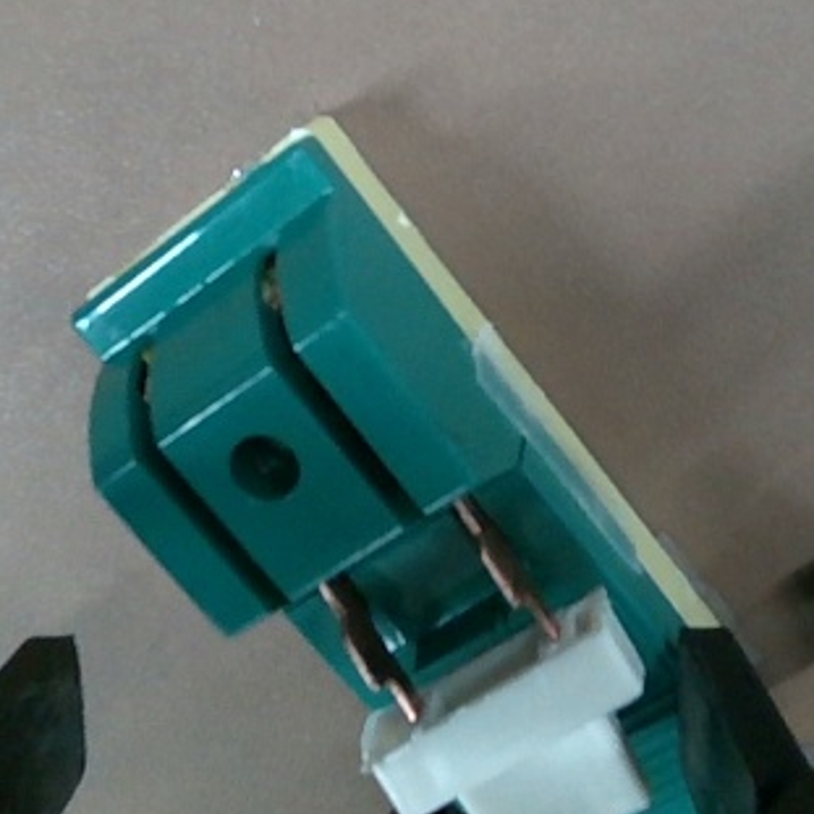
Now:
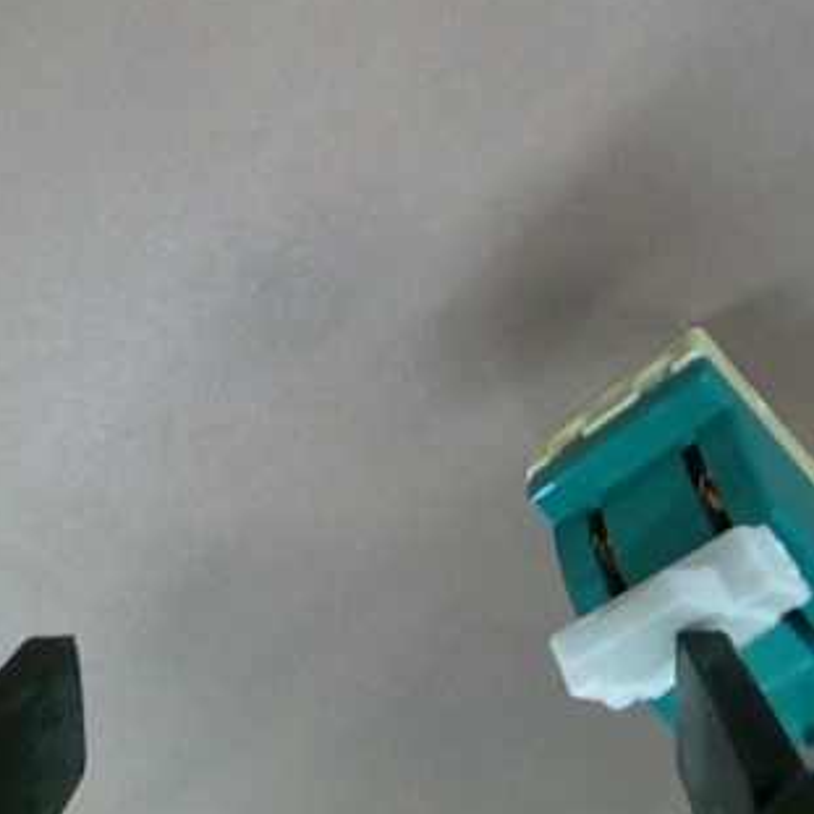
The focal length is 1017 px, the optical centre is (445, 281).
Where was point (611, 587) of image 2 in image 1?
[137, 441]
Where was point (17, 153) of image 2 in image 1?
out of view
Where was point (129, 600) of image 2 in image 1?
out of view
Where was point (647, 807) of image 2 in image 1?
[277, 750]
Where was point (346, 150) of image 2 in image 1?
out of view
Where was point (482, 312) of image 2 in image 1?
[53, 89]
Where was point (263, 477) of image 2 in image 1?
out of view
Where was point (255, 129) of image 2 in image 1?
out of view
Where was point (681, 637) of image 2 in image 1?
on the gripper
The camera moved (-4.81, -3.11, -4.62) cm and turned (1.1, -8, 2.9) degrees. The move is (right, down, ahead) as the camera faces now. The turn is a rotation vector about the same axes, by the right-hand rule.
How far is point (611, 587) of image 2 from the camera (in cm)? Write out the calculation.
In image 1: (137, 441)
Lens distortion: small
Corrected for the turn = (137, 441) rotated by (-1.1, 8, -2.9) degrees = (294, 467)
Disparity in x = 294 − 611 = -317 px
Pixels from centre = 294 − 445 = -151 px
Depth = (focal length × move right − pixels from centre × move ahead) ÷ disparity = (1017 × (-4.81) − (-151) × (-4.62)) ÷ (-317) = (-4891.77 − 697.62) ÷ (-317) = -5589.39 ÷ (-317) = 17.6 cm
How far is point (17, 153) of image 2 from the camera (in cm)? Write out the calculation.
In image 1: out of view, so can't triangulate
Depth ≈ 22.5 cm
